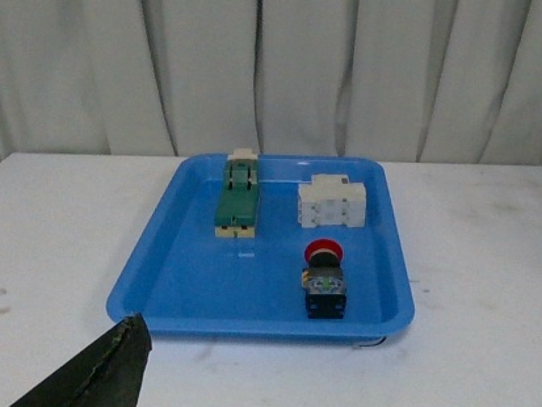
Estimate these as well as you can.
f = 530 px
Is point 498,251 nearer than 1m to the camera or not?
yep
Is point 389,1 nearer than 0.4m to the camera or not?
nope
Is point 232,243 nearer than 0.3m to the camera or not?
nope
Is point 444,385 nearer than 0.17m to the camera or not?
nope
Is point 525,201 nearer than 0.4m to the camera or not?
nope
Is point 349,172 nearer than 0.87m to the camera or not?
yep
